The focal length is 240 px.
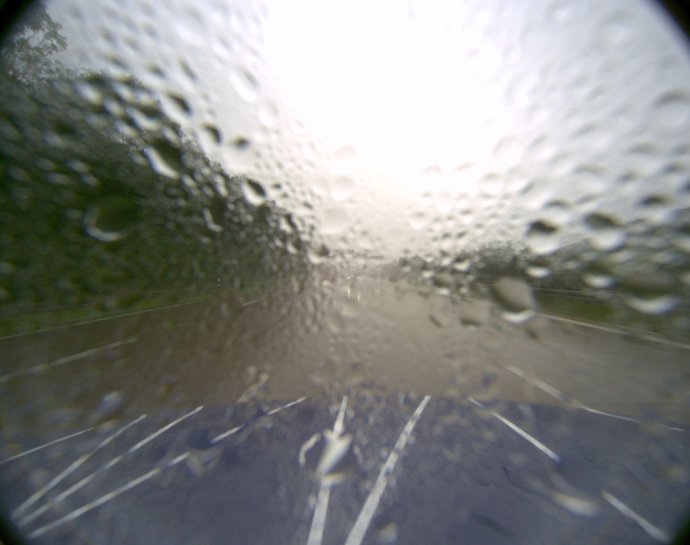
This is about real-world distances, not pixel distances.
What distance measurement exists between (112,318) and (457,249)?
7103cm

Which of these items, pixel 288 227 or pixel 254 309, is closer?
pixel 254 309

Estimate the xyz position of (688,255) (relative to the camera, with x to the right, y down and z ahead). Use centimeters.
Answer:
(3227, -185, 2288)

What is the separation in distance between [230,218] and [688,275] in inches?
2292

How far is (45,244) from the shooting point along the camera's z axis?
1363 cm

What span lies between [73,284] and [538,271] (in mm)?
56974

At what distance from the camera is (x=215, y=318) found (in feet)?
31.4

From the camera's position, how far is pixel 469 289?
1517cm

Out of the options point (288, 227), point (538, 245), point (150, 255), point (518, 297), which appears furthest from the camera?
point (288, 227)

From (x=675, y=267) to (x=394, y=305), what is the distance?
3148cm

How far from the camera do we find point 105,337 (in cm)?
690

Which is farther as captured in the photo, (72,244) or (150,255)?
(150,255)

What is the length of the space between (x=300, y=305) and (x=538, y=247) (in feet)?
157

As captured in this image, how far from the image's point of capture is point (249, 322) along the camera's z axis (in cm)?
854

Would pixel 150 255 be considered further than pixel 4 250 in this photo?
Yes

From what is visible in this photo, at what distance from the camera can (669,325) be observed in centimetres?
603

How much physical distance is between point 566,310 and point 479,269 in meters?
56.7

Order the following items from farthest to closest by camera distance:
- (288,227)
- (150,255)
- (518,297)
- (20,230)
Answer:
1. (288,227)
2. (150,255)
3. (20,230)
4. (518,297)

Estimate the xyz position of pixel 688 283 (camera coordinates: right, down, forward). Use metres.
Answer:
(31.99, 0.73, 22.68)

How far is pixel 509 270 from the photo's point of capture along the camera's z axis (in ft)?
163

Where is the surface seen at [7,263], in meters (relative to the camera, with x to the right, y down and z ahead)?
(-15.63, -0.55, 11.16)

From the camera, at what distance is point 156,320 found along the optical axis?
30.0ft

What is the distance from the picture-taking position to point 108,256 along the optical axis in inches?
613
